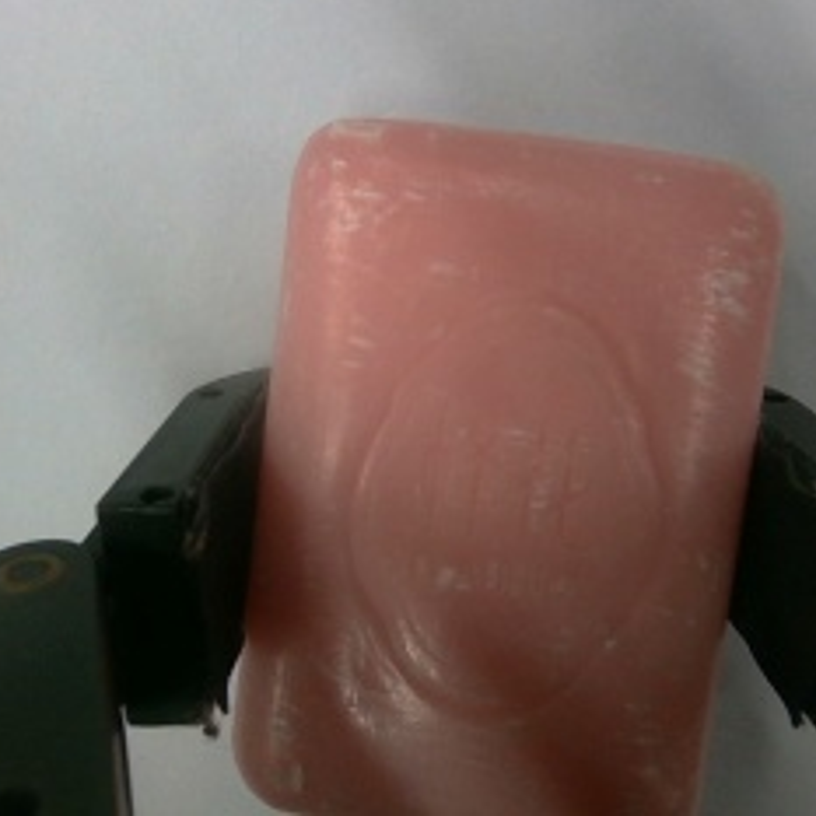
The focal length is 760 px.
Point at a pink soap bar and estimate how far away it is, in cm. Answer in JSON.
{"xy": [534, 278], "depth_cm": 6.8}
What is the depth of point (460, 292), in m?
0.07
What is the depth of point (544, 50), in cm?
10.4
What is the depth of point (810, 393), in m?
0.11
